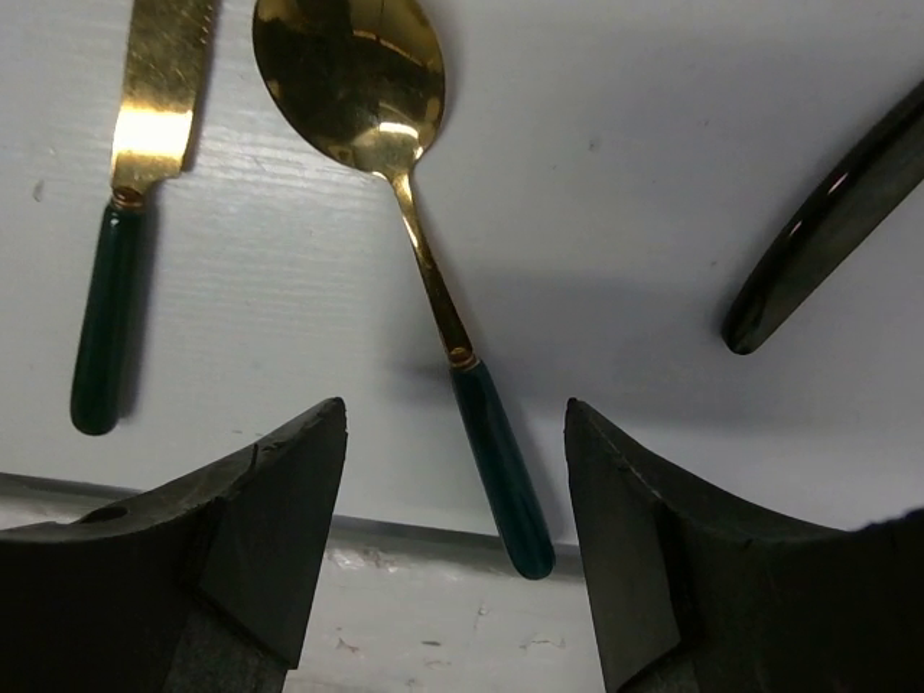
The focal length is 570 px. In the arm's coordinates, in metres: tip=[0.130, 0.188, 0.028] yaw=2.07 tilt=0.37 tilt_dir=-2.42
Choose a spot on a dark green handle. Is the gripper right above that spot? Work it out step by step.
Dark green handle: pixel (506, 477)
Spot straight below the gripper: (460, 382)
Error right in the picture ≈ 0.014 m
Error up in the picture ≈ -0.031 m
Picture right, in the arm's axes = (cos(yaw), sin(yaw)) = (cos(2.07), sin(2.07)) = (-0.479, 0.878)
Picture up, in the arm's axes = (-sin(yaw), cos(yaw)) = (-0.878, -0.479)
Move = error right × picture right + error up × picture up = 0.014 × (-0.479, 0.878) + (-0.031) × (-0.878, -0.479) = (0.021, 0.027) m
New position = tip + move = (0.130, 0.188) + (0.021, 0.027) = (0.151, 0.215) m
Distance to move = √(0.021² + 0.027²) = 0.034 m
Lined up (within 0.02 m)? 0.034 ≥ 0.02, so no
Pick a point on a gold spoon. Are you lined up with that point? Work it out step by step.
Gold spoon: pixel (351, 68)
Spot straight below the gripper: (460, 382)
Error right in the picture ≈ -0.023 m
Error up in the picture ≈ 0.081 m
Picture right, in the arm's axes = (cos(yaw), sin(yaw)) = (cos(2.07), sin(2.07)) = (-0.479, 0.878)
Picture up, in the arm's axes = (-sin(yaw), cos(yaw)) = (-0.878, -0.479)
Move = error right × picture right + error up × picture up = -0.023 × (-0.479, 0.878) + 0.081 × (-0.878, -0.479) = (-0.060, -0.059) m
New position = tip + move = (0.130, 0.188) + (-0.060, -0.059) = (0.070, 0.129) m
Distance to move = √((-0.060)² + (-0.059)²) = 0.084 m
Lined up (within 0.02 m)? 0.084 ≥ 0.02, so no
